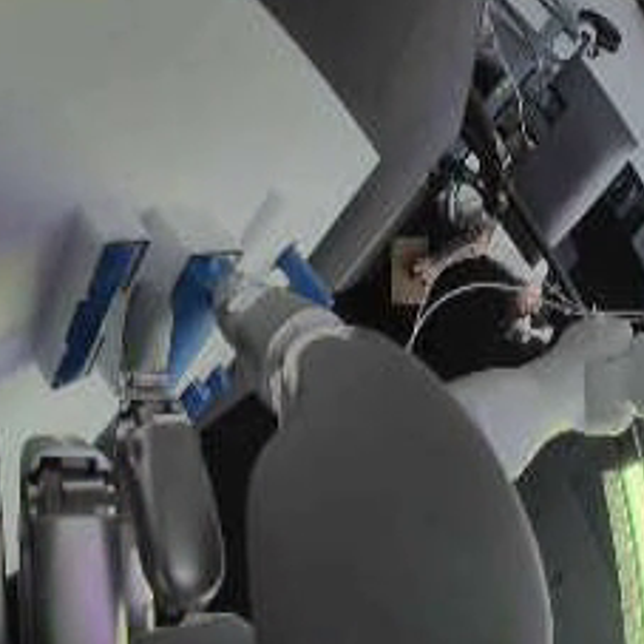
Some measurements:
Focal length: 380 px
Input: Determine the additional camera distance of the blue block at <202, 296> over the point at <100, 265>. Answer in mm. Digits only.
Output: 27
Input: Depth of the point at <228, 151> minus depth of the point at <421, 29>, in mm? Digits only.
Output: -81
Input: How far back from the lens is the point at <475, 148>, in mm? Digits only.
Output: 729
